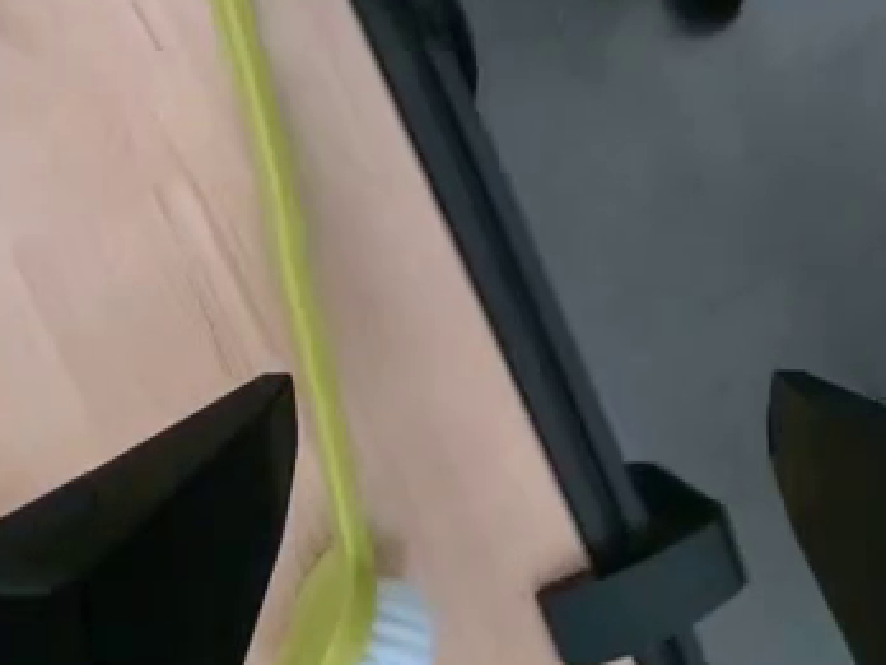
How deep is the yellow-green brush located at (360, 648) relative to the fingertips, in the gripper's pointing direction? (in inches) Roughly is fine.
2 inches

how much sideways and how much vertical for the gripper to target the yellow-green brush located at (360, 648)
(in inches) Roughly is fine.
left by 1 inch, then down by 4 inches

